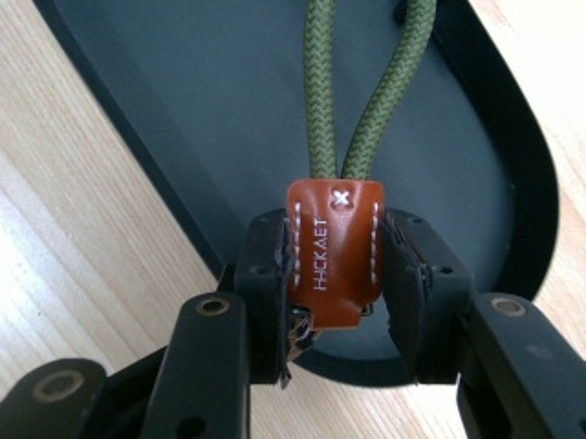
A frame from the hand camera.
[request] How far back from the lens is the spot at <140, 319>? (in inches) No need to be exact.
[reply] 7
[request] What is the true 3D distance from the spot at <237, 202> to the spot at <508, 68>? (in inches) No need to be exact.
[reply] 5
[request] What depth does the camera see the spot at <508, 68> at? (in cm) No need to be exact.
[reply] 17
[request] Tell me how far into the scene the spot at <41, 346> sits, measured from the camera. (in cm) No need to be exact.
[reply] 18
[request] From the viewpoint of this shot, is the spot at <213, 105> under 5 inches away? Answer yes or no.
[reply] no
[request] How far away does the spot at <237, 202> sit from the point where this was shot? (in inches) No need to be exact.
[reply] 7
